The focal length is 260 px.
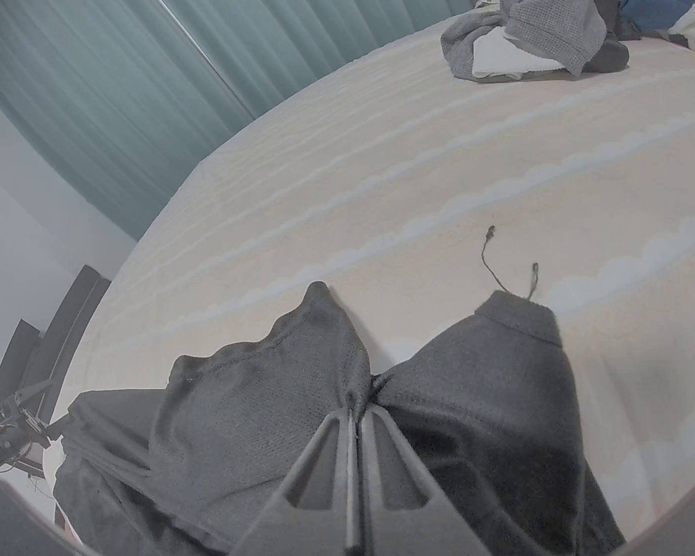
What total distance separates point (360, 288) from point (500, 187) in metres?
0.110

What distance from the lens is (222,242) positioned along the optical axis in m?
0.312

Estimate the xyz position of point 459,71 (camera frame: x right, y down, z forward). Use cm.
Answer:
(14.4, -26.6, 26.4)

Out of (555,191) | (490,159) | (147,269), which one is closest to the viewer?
(555,191)

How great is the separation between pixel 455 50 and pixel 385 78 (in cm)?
18.0

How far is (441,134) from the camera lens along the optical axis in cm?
21.3

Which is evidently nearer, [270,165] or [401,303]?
[401,303]

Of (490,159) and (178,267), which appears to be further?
(178,267)

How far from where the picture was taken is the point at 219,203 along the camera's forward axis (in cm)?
43.0

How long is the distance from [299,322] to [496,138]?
0.201 m

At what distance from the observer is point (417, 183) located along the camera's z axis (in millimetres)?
187

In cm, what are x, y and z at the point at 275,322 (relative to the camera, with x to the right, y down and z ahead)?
(-5.1, 3.1, 17.8)

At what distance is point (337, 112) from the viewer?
0.415 meters

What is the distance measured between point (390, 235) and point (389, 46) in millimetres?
954

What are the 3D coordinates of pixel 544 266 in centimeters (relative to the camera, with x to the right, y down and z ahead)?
(9.5, -0.5, 10.7)

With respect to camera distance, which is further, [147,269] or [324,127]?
[147,269]

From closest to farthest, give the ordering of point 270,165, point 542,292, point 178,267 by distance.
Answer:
point 542,292 → point 178,267 → point 270,165

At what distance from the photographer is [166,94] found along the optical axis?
1.132m

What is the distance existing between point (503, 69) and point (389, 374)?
321 mm

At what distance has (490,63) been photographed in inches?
8.45

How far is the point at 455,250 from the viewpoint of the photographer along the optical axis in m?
0.138

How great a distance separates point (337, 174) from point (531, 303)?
222mm

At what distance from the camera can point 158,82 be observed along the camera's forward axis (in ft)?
3.495
